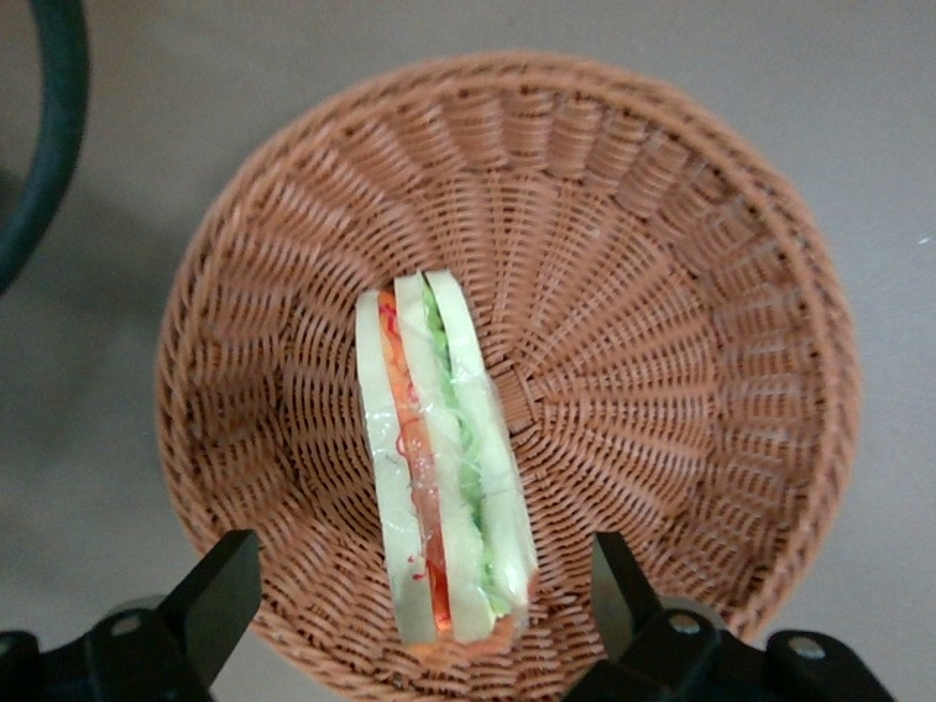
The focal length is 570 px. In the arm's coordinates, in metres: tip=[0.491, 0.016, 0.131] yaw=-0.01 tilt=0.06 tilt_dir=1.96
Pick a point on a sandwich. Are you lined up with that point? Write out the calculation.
Sandwich: at (440, 468)
Going straight down, the gripper lands at: (440, 490)
Gap right in the picture: about 0.000 m
Gap up in the picture: about 0.006 m
Picture right, in the arm's axes = (cos(yaw), sin(yaw)) = (cos(-0.01), sin(-0.01)) = (1.000, -0.010)
Picture up, in the arm's axes = (-sin(yaw), cos(yaw)) = (0.010, 1.000)
Move = gap right * picture right + gap up * picture up = 0.000 * (1.000, -0.010) + 0.006 * (0.010, 1.000) = (0.000, 0.006) m
Goal = tip + move = (0.491, 0.016) + (0.000, 0.006) = (0.491, 0.022) m
Distance to move = sqrt(0.000^2 + 0.006^2) = 0.006 m
Lined up (within 0.02 m)? 0.006 < 0.02, so yes
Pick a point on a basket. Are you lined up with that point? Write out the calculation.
Basket: at (658, 367)
Going straight down, the gripper lands at: (440, 490)
Gap right in the picture: about 0.101 m
Gap up in the picture: about 0.034 m
Picture right, in the arm's axes = (cos(yaw), sin(yaw)) = (cos(-0.01), sin(-0.01)) = (1.000, -0.010)
Picture up, in the arm's axes = (-sin(yaw), cos(yaw)) = (0.010, 1.000)
Move = gap right * picture right + gap up * picture up = 0.101 * (1.000, -0.010) + 0.034 * (0.010, 1.000) = (0.101, 0.033) m
Goal = tip + move = (0.491, 0.016) + (0.101, 0.033) = (0.592, 0.049) m
Distance to move = sqrt(0.101^2 + 0.033^2) = 0.106 m
Lined up (within 0.02 m)? 0.106 >= 0.02, so no
